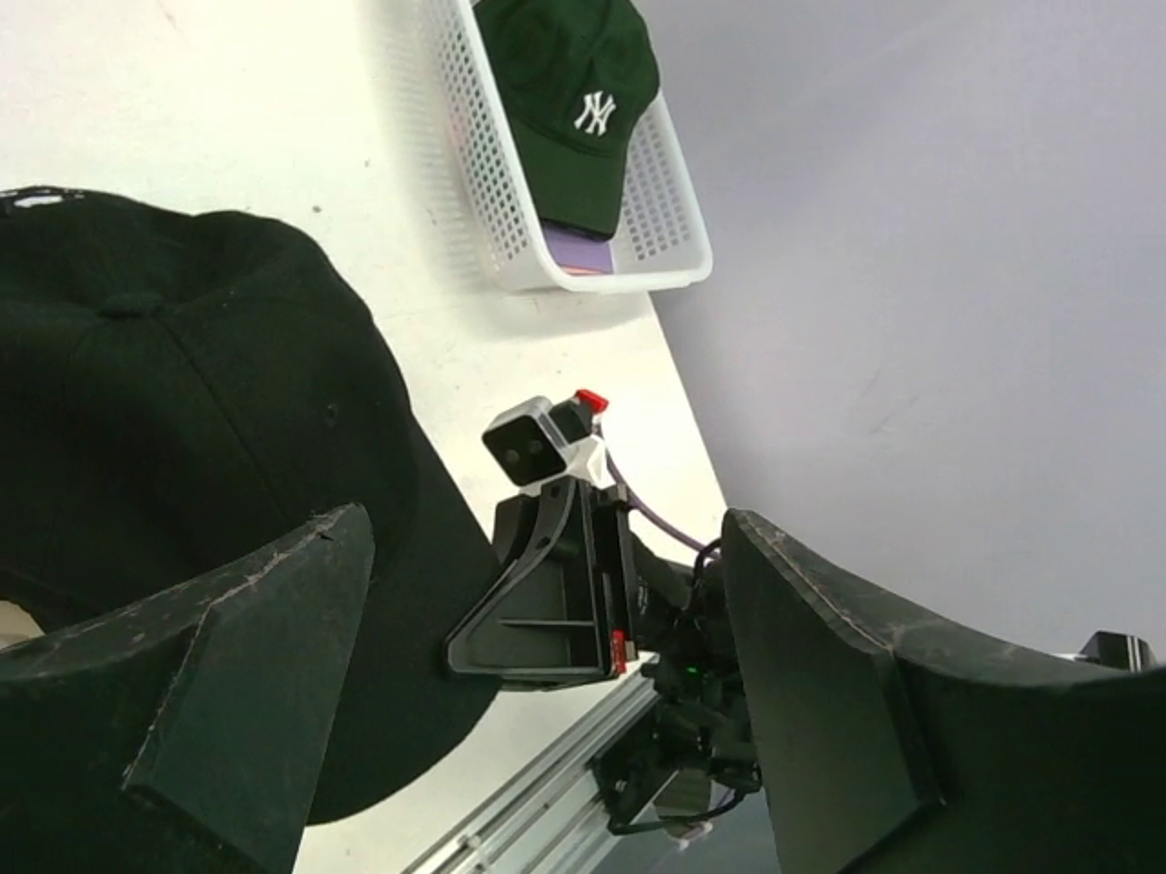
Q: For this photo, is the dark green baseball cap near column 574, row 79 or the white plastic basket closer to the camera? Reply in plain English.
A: The dark green baseball cap is nearer the lens.
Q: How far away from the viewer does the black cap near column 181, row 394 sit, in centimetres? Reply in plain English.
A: Roughly 23.2 centimetres from the viewpoint.
